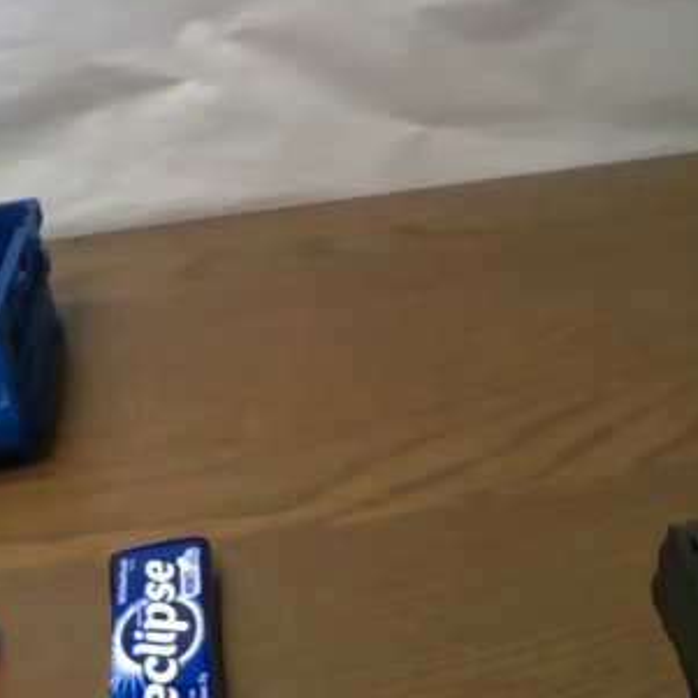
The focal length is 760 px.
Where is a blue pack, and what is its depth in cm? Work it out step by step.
Location: (163, 606)
Edge pixels: (112, 617), (212, 617)
Apparent size = 212 - 112 = 100 px
True size ≈ 3.5 cm
Distance from the camera = focal length · true size / apparent size = 760 · 3.5 / 100 = 26.6 cm
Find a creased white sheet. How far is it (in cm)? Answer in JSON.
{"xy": [137, 40], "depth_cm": 53.6}
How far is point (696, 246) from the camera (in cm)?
52.1
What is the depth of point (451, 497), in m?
0.34
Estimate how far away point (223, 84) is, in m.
0.56
